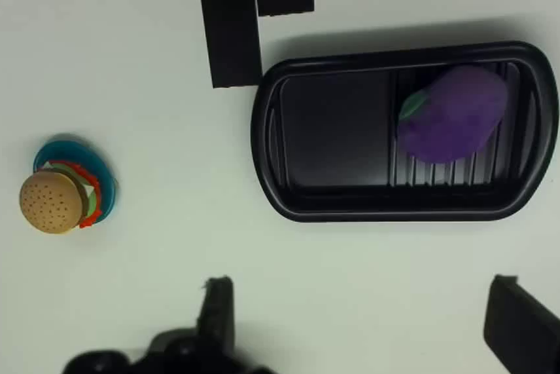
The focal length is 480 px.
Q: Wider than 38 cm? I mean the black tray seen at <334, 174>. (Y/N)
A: N
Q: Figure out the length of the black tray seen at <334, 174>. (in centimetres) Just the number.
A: 25.9
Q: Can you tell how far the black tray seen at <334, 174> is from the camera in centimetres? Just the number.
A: 48.4
